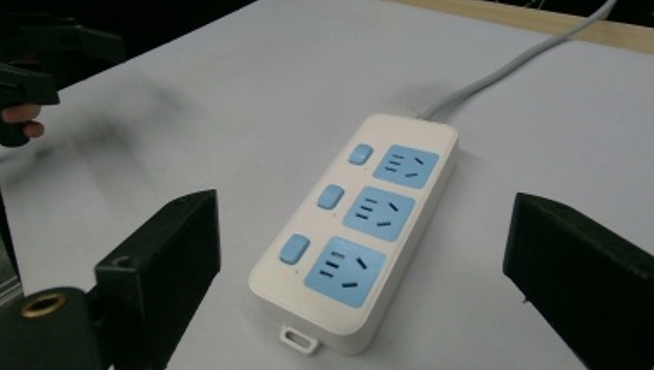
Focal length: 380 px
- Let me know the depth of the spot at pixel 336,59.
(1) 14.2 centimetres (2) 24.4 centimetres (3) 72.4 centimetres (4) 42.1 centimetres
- 4
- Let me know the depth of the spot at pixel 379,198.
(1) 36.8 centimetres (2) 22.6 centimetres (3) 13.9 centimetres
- 2
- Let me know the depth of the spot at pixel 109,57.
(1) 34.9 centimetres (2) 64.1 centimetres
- 1
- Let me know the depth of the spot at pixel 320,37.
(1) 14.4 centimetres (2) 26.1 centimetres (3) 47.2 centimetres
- 3
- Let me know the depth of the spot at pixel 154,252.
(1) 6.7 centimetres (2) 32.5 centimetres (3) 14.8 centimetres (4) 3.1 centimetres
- 1
